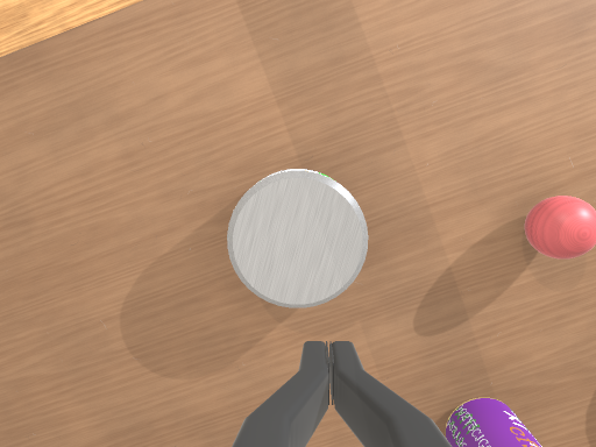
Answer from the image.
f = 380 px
The camera sees the surface at (198, 148) at a depth of 249 mm.
The ball located at (561, 227) appears at a camera distance of 223 mm.
The estimated depth of the can located at (297, 239) from the camera is 224 mm.
The nearer to the camera, of the surface at (147, 356) and the surface at (380, 19), is the surface at (380, 19).
The segment joining the can located at (297, 239) and the ball located at (561, 227) has a length of 155 mm.
